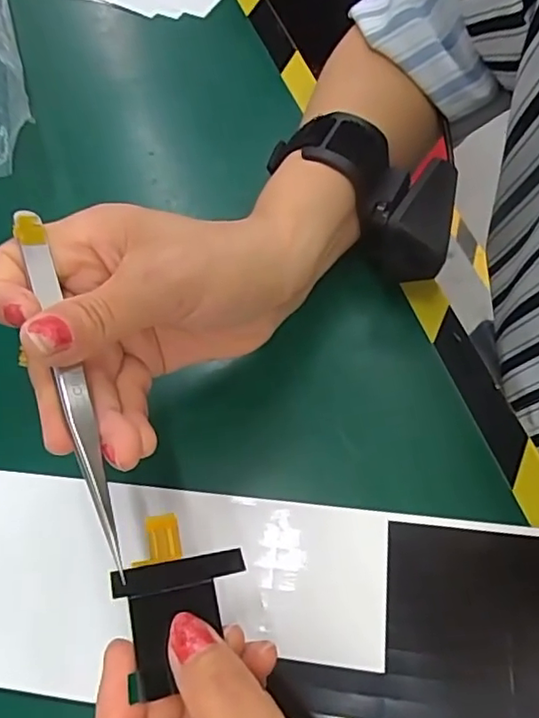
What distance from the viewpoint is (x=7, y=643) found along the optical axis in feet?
0.780

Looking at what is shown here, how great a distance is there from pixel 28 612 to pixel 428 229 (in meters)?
0.240

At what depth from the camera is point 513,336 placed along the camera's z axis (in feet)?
1.020

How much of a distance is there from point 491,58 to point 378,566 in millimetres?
236

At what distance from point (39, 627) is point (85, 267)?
0.489ft

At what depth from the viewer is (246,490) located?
258 millimetres

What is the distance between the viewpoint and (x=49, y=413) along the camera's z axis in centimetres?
19.1

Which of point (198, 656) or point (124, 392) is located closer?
point (198, 656)

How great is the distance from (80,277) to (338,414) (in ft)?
0.434

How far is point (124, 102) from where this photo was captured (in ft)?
1.700

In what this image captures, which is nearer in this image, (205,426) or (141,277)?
(141,277)

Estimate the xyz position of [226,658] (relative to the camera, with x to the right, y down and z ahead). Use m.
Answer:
(-0.012, 0.086, 0.171)

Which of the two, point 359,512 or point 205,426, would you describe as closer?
point 359,512

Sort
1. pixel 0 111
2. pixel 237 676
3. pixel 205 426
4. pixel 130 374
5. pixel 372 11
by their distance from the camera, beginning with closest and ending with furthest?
pixel 237 676, pixel 130 374, pixel 205 426, pixel 372 11, pixel 0 111

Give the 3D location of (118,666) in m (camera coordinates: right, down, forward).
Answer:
(-0.044, 0.091, 0.174)

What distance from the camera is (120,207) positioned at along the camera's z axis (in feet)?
0.711

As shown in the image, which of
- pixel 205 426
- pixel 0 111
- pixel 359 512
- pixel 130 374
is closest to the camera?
pixel 130 374

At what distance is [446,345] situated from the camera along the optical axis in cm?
28.6

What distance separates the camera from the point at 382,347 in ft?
0.952

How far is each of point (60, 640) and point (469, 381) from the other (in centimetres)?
20.9

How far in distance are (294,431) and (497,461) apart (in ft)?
0.292

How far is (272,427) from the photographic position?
276 mm

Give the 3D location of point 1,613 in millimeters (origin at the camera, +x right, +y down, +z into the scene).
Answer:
(-111, 106, 244)
